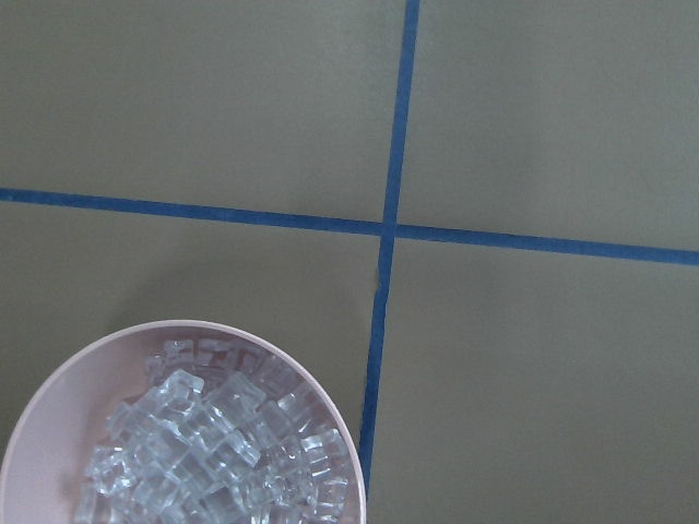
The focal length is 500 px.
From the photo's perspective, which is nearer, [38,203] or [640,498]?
[640,498]

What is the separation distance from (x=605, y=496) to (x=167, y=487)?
0.292 m

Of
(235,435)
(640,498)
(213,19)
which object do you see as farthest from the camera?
(213,19)

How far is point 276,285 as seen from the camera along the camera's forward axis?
37.1cm

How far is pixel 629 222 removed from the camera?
358 millimetres

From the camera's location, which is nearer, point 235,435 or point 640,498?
point 235,435

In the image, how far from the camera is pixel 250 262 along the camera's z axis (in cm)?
37.3

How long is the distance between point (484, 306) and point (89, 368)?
0.847 feet

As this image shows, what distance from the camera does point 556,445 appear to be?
35.3 cm

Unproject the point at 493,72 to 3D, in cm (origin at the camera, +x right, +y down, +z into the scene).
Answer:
(10.4, -13.8, 37.0)

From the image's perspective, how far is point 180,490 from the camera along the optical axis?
30.6 cm

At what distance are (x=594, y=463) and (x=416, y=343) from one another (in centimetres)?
14.8

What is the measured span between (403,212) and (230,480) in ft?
0.693

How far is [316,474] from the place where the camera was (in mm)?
306

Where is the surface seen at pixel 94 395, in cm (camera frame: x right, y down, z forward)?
(-16.1, 8.5, 31.7)

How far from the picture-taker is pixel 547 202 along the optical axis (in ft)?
1.187

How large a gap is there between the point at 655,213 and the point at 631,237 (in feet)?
0.079

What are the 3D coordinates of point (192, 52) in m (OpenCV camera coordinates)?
(-0.121, -0.158, 0.385)

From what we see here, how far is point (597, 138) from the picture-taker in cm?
36.2

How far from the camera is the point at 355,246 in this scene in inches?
14.52

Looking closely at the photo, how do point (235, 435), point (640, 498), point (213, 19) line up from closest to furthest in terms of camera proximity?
point (235, 435)
point (640, 498)
point (213, 19)

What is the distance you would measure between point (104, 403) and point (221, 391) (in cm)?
8.3
